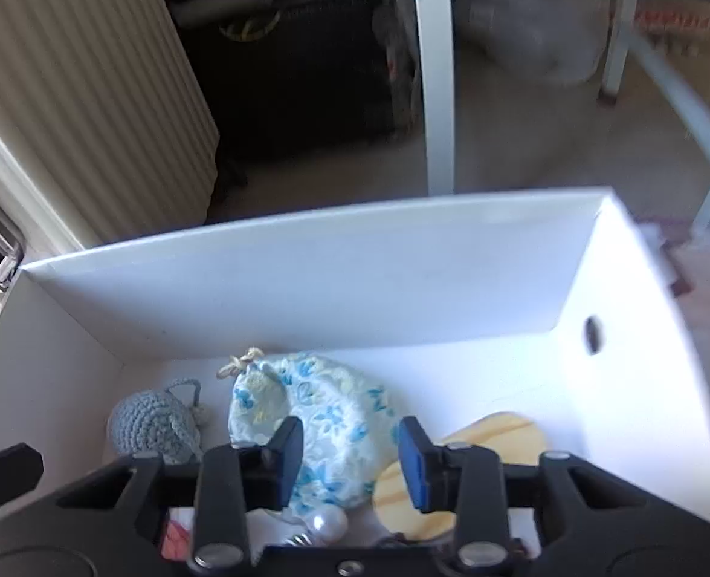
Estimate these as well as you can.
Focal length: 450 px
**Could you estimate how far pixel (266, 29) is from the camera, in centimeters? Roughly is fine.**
50 cm.

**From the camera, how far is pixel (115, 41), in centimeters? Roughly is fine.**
34 cm.

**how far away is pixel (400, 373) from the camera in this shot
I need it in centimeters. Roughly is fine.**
26 cm.

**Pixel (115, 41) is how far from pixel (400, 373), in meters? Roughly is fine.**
0.39 m.

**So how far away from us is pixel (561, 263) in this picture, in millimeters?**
206 mm.

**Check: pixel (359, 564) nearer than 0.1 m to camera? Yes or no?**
Yes.

